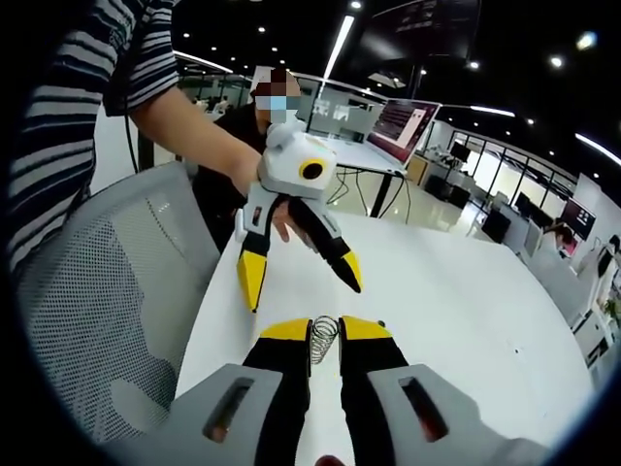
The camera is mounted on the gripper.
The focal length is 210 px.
Question: How much distance separates the camera from pixel (x=404, y=268)? Tell me briefly.
Answer: The distance from the camera to pixel (x=404, y=268) is 408 millimetres.

Question: Is pixel (x=200, y=150) at a shallower depth than pixel (x=282, y=285)? (Y/N)
Answer: Y

Question: Under 300 millimetres from the camera, pixel (x=277, y=197)? (Y/N)
Answer: Y

Question: How far is pixel (x=339, y=94) from me, looking through this camera? Use a full sentence.
Answer: As far as I can tell, pixel (x=339, y=94) is 4792 millimetres from the camera.

Question: Guess how far pixel (x=426, y=194) is from the lens. Use a full sentence.
Answer: In this image, the depth of pixel (x=426, y=194) is roughly 4571 millimetres.

